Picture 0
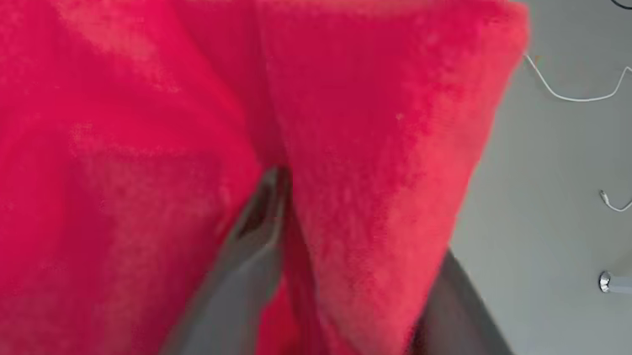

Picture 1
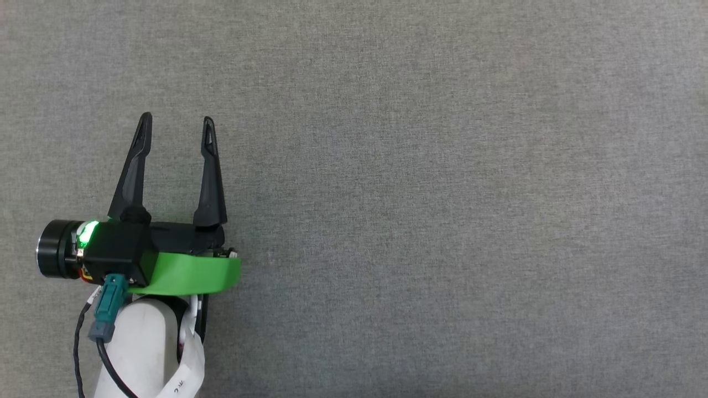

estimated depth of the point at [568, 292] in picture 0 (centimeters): 94
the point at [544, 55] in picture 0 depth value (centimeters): 93
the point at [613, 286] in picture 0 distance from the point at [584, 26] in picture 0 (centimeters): 64
